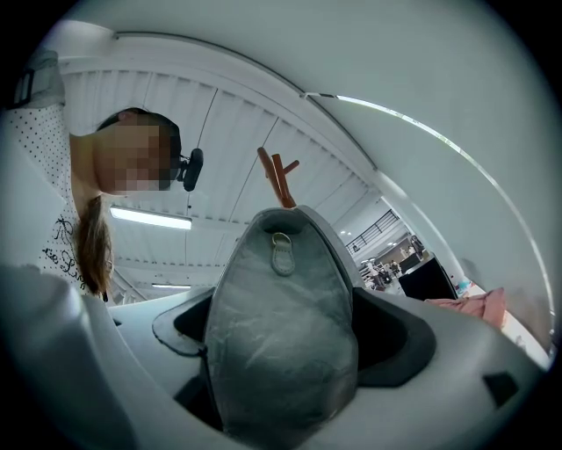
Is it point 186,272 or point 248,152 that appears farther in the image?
point 186,272

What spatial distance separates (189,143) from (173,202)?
0.982 meters

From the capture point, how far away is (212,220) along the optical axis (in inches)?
90.29

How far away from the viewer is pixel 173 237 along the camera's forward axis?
226.7 centimetres

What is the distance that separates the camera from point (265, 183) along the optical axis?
206.0 centimetres

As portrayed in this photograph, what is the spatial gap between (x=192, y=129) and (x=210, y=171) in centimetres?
59.2

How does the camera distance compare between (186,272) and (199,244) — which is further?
(186,272)

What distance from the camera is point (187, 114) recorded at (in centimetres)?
101.0

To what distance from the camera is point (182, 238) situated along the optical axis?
2371mm

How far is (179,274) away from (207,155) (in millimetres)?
3771

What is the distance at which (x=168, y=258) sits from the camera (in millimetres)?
2696

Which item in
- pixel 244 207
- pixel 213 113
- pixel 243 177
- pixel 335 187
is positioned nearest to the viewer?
pixel 213 113

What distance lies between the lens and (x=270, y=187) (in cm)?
215.6

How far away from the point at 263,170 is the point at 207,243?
2.017 m

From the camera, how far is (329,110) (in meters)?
1.035

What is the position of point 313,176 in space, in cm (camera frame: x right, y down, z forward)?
(58.5, -85.8, 222.8)

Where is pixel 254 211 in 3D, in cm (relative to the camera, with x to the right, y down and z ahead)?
(-49.8, -25.2, 245.1)

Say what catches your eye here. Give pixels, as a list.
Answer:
- backpack (282, 352)
